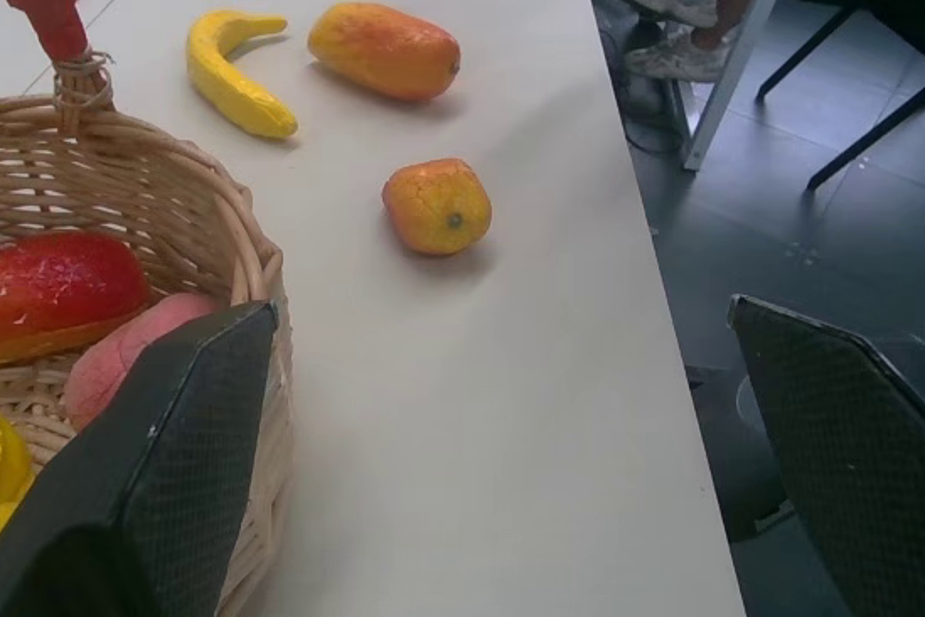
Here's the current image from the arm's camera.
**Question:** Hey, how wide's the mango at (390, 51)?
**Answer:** Roughly 2.1 in

